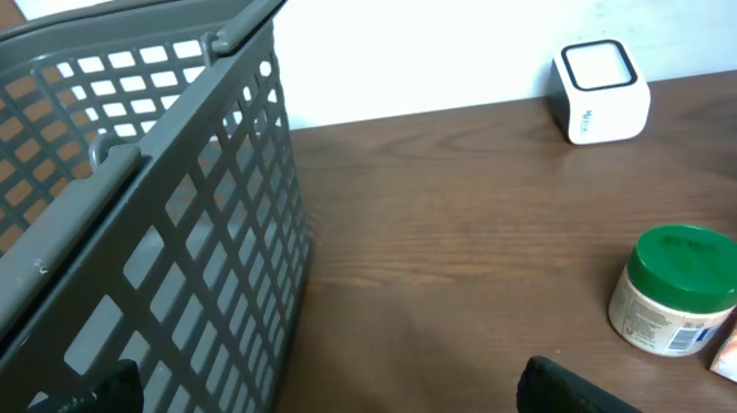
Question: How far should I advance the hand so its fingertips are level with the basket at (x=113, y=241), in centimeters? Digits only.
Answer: 4.4

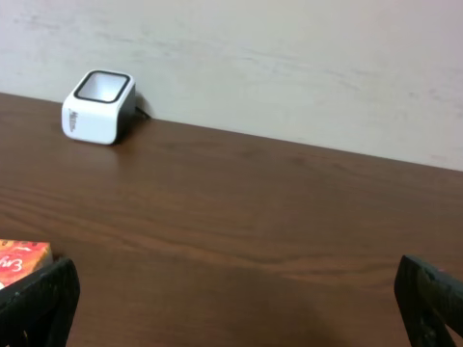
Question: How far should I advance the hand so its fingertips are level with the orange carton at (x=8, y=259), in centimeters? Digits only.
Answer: 12.4

